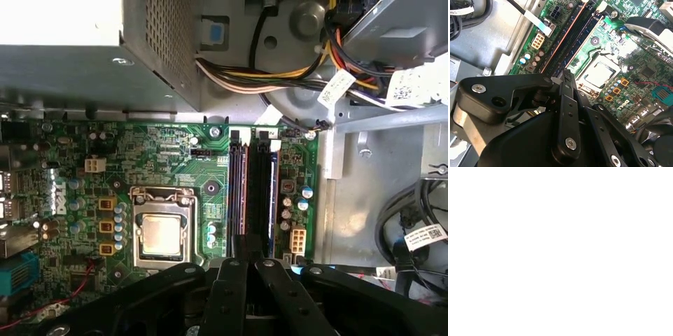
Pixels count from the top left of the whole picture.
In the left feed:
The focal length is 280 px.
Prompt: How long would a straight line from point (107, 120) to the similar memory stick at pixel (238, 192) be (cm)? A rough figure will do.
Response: 12

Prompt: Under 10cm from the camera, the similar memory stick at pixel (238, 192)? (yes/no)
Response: No

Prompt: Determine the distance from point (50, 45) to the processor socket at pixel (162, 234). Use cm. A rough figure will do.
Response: 17

